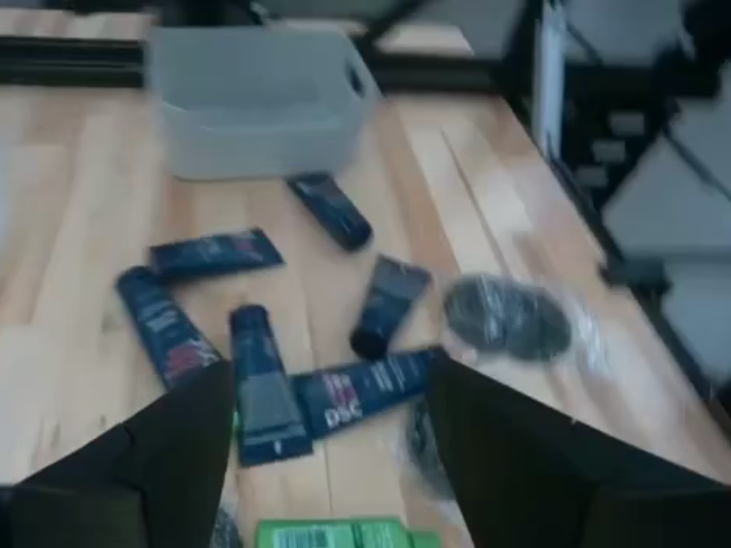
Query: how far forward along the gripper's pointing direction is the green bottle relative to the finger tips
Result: Estimated 101 millimeters.
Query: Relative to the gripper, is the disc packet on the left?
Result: nope
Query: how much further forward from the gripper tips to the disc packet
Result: It's 259 millimeters.
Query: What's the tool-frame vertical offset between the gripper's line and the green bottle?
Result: Target offset 155 millimeters down.
